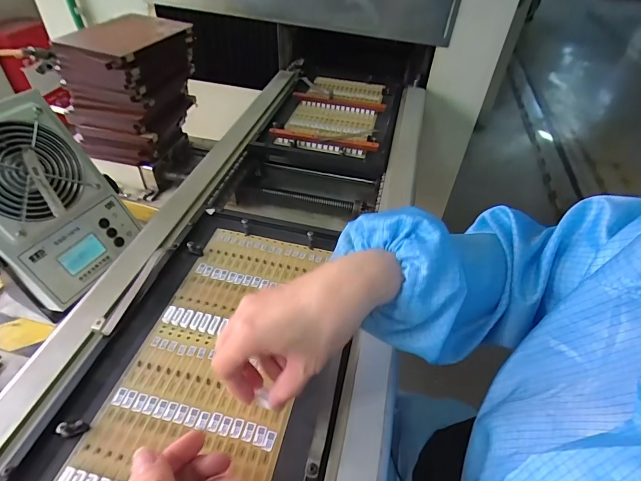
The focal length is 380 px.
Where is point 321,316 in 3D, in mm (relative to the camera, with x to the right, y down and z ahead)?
(1, 50, 250)

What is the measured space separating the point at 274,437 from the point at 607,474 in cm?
23.0

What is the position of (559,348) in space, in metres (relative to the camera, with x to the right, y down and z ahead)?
(0.178, 0.080, 0.280)

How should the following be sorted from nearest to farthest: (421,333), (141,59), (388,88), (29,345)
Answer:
(421,333) → (29,345) → (141,59) → (388,88)

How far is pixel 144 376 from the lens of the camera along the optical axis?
35.1 cm

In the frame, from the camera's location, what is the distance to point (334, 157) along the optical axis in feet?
2.104

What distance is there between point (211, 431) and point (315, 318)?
158mm

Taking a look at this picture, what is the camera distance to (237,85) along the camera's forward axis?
1016 mm

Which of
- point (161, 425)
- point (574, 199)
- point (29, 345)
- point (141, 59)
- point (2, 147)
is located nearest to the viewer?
point (161, 425)

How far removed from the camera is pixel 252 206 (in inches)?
27.29

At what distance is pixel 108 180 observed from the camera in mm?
533

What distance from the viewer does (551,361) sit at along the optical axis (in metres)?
0.285

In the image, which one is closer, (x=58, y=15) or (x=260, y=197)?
(x=260, y=197)

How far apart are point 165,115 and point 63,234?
1.126ft

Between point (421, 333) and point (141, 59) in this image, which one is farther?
point (141, 59)

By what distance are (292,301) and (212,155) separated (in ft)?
1.462

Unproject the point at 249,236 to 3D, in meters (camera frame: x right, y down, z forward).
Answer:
(-0.091, -0.005, 0.488)

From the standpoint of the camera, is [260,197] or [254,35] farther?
[254,35]

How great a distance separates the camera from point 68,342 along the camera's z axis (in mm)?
368

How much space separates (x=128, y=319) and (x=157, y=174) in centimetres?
37.9

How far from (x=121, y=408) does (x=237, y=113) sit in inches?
37.74

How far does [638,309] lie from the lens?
0.237 m

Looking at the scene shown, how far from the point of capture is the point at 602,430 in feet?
0.721
